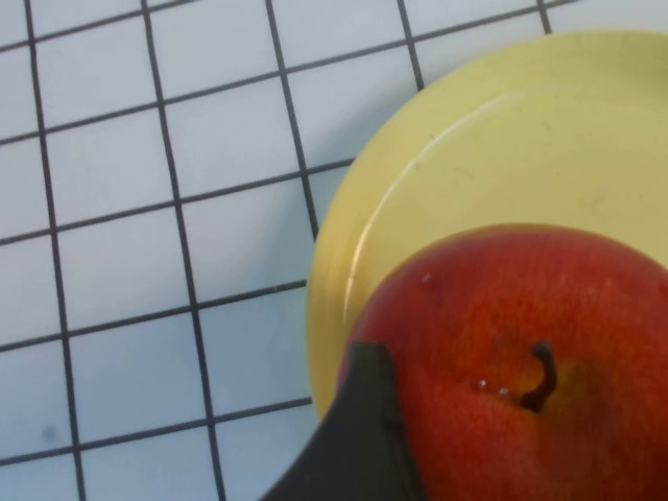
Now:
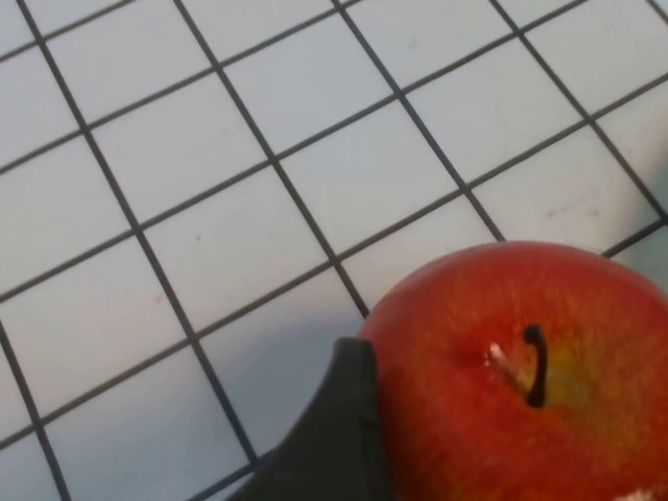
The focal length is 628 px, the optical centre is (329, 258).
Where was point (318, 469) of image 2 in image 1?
on the gripper
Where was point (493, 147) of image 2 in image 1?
out of view
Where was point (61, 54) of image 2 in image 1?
out of view
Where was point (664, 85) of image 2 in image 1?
out of view
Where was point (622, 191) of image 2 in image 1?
out of view
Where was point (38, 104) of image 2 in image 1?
out of view
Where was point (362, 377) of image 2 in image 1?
on the gripper
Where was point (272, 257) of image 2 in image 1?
out of view
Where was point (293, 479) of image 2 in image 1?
on the gripper
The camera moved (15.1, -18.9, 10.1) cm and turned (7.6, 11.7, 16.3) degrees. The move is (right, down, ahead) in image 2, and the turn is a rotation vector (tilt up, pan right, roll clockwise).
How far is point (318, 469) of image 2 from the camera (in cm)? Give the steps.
Same point in image 1: it moves with the camera, so can't triangulate
Depth ≈ 7.0 cm
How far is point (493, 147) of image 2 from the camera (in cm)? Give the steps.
Same point in image 1: out of view, so can't triangulate
Depth ≈ 20.6 cm
